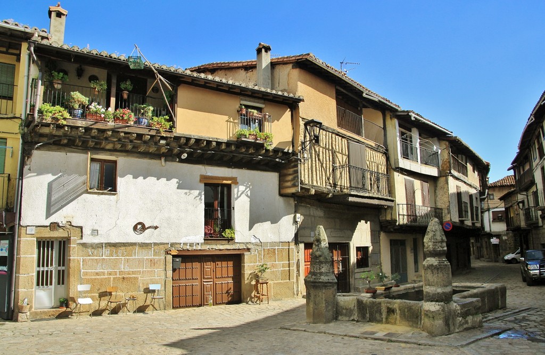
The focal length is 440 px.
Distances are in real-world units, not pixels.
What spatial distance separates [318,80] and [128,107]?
8151 mm

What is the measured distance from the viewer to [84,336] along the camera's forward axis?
1007 cm

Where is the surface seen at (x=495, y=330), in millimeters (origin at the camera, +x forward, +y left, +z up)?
(8984, -4526, -3102)

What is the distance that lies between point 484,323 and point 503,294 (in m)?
2.91

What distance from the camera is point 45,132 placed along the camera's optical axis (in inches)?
490

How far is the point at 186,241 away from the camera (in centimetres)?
1480

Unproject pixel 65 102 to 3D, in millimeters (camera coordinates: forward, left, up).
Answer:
(13125, 6124, 2215)

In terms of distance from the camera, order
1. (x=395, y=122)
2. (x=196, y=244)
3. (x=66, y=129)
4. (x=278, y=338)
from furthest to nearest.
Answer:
(x=395, y=122) > (x=196, y=244) > (x=66, y=129) > (x=278, y=338)

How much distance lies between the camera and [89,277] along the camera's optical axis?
1302cm

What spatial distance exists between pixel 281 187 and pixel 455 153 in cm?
1802

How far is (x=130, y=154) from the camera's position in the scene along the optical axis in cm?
1417

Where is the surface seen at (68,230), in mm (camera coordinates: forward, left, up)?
(12938, 5958, -1546)

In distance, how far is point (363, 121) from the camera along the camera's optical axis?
21828mm

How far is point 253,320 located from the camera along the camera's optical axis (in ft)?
40.3

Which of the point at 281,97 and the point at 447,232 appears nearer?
the point at 281,97

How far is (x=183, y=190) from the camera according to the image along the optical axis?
14977 mm

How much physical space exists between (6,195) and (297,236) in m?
9.99

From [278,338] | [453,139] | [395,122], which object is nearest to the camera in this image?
[278,338]

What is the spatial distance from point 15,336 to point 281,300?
8929 millimetres

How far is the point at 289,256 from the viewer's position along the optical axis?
17016 mm

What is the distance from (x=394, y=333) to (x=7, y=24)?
42.5ft

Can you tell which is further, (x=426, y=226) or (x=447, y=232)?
(x=447, y=232)

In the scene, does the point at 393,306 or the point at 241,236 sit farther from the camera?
the point at 241,236
